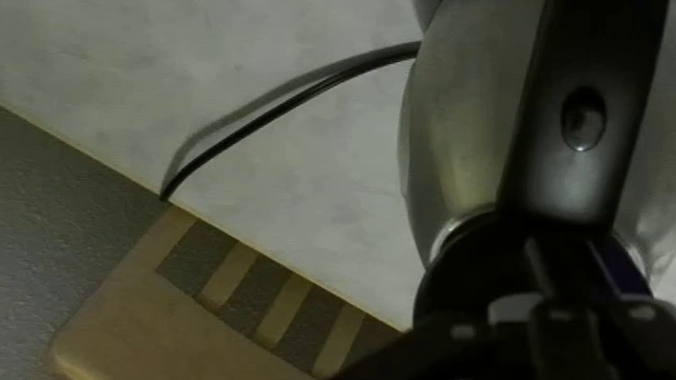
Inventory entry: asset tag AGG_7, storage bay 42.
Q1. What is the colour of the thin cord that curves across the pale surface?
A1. Black

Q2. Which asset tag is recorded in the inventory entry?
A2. AGG_7

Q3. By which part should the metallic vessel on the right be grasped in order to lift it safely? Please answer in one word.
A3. Handle

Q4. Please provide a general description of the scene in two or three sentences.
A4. A metallic vessel with a dark handle, resembling a kettle, stands on the right, partly hidden by dark gripper parts at the bottom edge. A thin cord curves across a pale, mottled surface towards the left. At the lower left, a slotted, wood-coloured item lies on a dark grey area.

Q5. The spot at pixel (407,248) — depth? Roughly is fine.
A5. 58 cm

